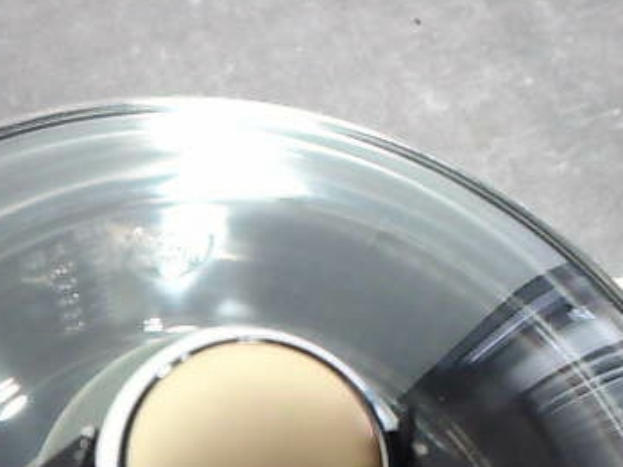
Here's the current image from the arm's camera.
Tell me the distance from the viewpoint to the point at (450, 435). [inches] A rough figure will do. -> approx. 8 in
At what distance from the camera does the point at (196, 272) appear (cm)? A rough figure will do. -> approx. 21 cm
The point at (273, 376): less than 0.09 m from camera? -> no
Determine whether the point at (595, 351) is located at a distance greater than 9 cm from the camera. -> yes
